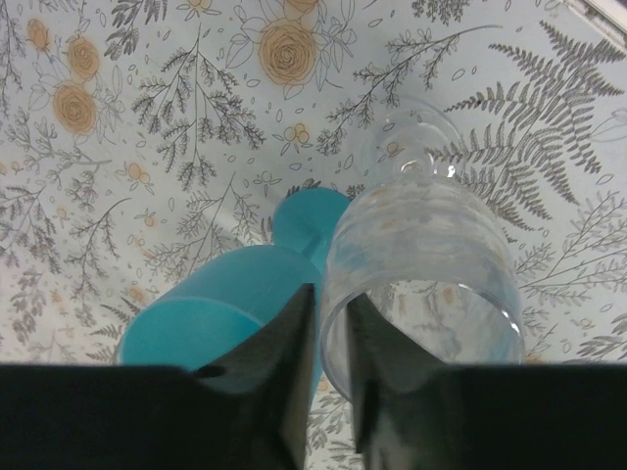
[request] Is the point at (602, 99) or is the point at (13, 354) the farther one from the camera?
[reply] the point at (13, 354)
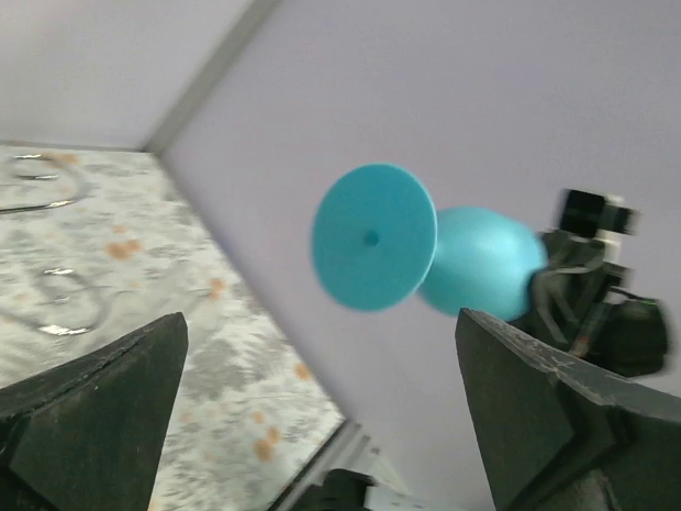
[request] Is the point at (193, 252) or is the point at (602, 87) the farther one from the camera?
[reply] the point at (193, 252)
